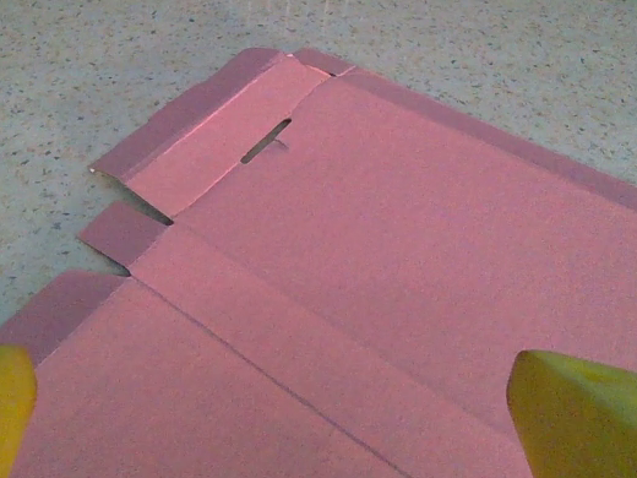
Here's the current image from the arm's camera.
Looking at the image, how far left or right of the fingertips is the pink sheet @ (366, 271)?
right by 0.039 meters
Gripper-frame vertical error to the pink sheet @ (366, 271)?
down by 0.040 meters
